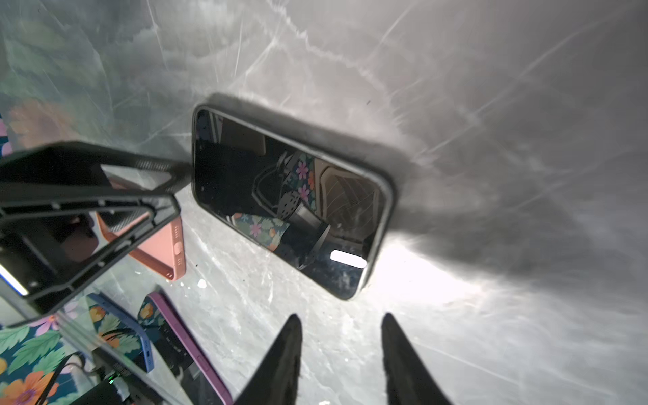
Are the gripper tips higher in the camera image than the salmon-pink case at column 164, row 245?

No

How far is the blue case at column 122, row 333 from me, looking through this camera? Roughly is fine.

Roughly 13 inches

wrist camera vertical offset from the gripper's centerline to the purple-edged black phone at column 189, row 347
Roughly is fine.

Down: 6 inches

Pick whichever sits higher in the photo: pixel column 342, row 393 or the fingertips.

The fingertips

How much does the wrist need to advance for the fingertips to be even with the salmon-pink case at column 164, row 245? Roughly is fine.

Roughly 5 inches

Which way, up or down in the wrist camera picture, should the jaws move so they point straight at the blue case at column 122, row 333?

Down

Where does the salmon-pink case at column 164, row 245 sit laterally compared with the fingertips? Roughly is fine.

Left: 7 inches

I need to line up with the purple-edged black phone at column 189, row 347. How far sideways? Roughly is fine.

Left: 6 inches

